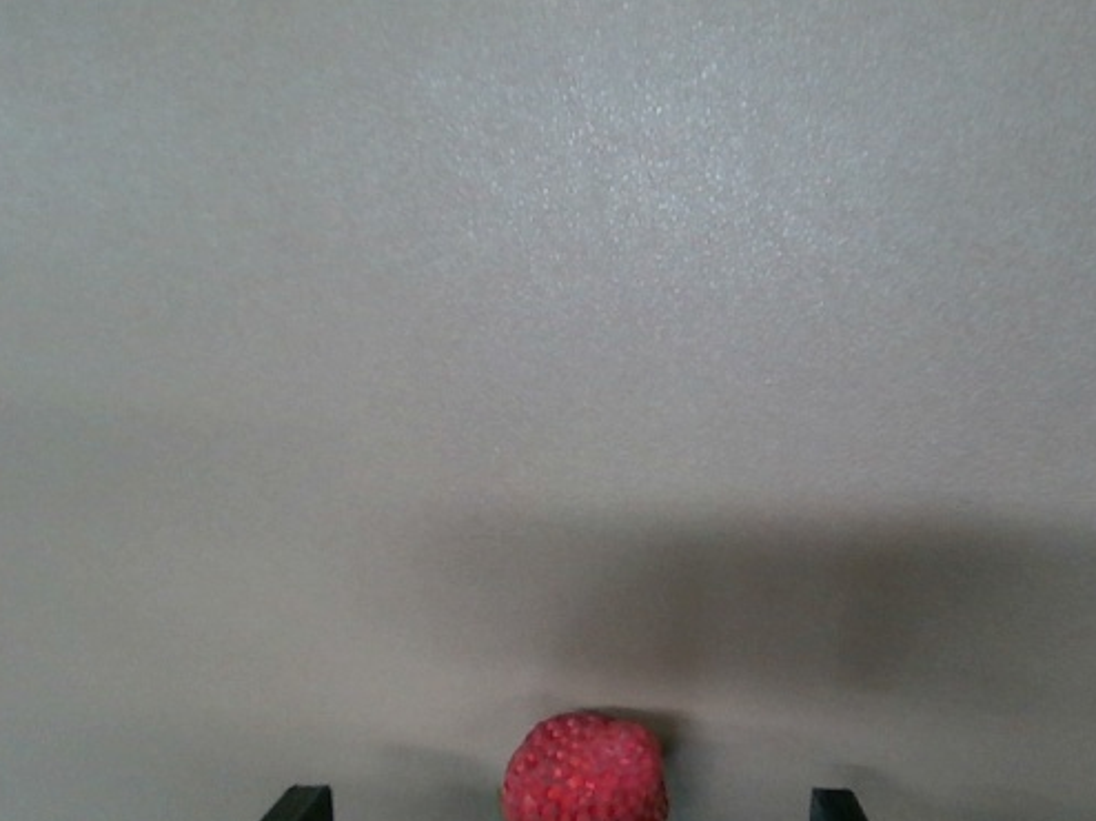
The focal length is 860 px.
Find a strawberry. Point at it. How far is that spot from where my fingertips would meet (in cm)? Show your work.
Where the fingertips would meet: pixel (571, 811), depth ≈ 16.4 cm
Strawberry: pixel (582, 793), depth ≈ 14.6 cm
Forward = object depth − fingertip depth = 14.6 − 16.4 = -1.8 cm
Right of the fingertips ≈ 0.3 cm
Down from the fingertips ≈ -1.0 cm
Straight-line distance = √(forward² + right² + down²) = √((-1.8)² + 0.3² + (-1.0)²) = 2.1 cm
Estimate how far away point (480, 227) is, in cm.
16.1
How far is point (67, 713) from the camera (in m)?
0.193
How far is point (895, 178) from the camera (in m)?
0.146
